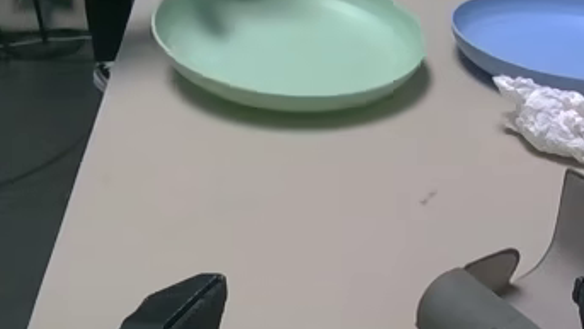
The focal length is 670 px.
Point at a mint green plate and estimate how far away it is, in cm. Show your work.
Position in the image: (310, 40)
Edge pixels: (155, 38), (423, 38)
Size in the image = 423 - 155 = 268 px
Physical size ~ 18.9 cm
Distance = focal length * physical size / size in the image = 670 * 18.9 / 268 = 47.2 cm
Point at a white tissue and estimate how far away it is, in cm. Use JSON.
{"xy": [564, 123], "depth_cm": 38.9}
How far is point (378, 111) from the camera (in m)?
0.432
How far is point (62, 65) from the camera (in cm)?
200.5
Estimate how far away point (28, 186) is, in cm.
149.5
